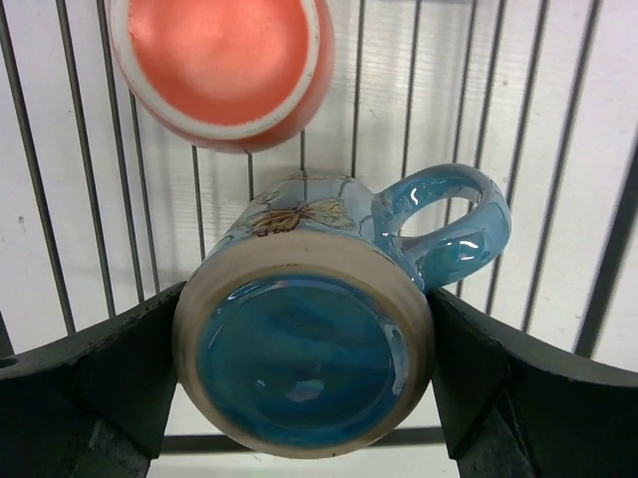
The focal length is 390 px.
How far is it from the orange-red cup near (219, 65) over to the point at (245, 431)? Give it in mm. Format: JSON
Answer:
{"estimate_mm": 107}
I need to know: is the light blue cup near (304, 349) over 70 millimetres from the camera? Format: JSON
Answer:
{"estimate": true}
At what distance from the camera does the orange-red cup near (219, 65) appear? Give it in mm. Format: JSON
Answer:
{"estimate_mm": 110}
